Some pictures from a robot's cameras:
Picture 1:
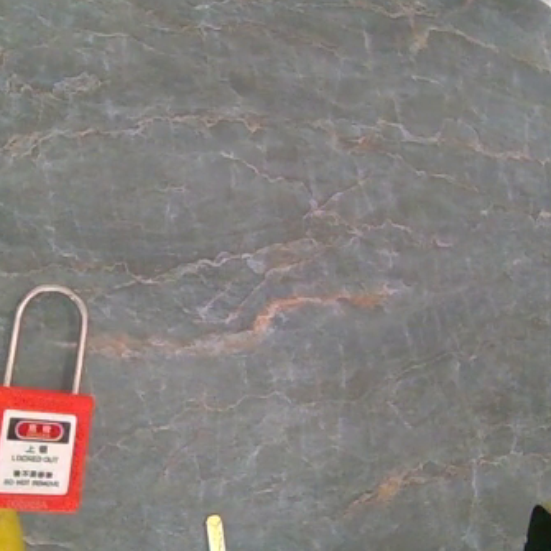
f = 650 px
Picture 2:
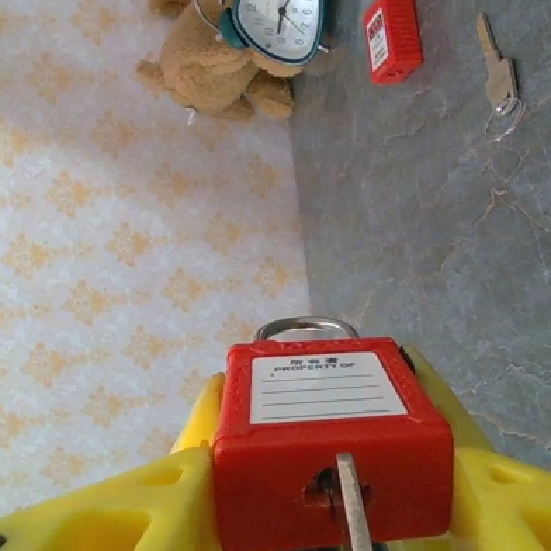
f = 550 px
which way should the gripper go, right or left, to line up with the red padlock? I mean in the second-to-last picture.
left

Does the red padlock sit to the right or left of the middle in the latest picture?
right

